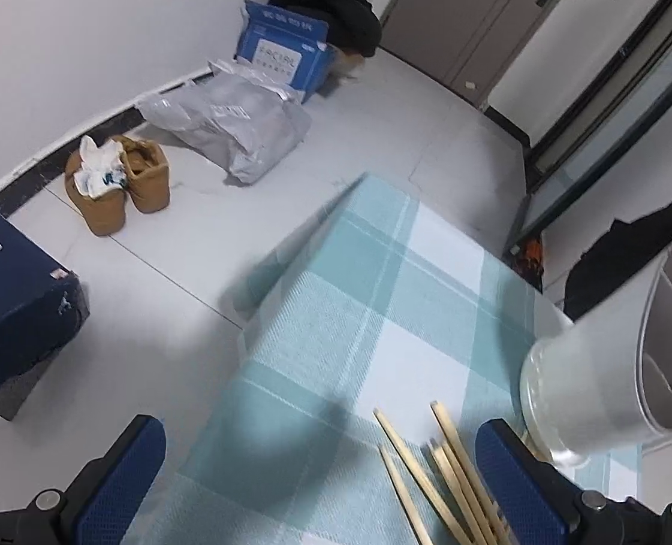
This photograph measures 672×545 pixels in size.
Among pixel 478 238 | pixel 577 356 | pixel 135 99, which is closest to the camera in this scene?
pixel 577 356

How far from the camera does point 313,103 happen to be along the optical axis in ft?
4.175

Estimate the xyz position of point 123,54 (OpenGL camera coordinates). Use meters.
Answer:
(-0.475, 0.529, -0.645)

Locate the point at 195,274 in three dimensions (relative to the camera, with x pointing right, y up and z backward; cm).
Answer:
(-27.0, 0.0, -68.2)

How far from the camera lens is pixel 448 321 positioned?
26.3cm

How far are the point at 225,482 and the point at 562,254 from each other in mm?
1212

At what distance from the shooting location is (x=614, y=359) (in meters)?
0.177

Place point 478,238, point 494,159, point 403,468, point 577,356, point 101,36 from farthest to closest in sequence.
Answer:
point 494,159, point 478,238, point 101,36, point 577,356, point 403,468

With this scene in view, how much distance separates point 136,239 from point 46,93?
390 mm

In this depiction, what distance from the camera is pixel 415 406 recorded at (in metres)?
0.212

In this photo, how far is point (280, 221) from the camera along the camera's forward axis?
2.787ft

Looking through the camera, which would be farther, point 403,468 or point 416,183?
point 416,183

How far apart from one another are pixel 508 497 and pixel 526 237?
1.181m

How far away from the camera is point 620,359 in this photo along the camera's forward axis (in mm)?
171

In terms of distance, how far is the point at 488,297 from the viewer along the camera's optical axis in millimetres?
300

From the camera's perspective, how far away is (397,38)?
2.108 meters

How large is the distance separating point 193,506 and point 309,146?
1067mm

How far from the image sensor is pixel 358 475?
0.569 feet

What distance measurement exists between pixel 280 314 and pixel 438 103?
2021 millimetres

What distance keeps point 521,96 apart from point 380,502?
2.545 meters

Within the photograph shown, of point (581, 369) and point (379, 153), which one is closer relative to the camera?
point (581, 369)

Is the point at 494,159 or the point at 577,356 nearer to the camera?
the point at 577,356

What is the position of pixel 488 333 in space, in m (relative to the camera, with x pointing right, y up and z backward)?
(0.122, -0.046, -0.276)
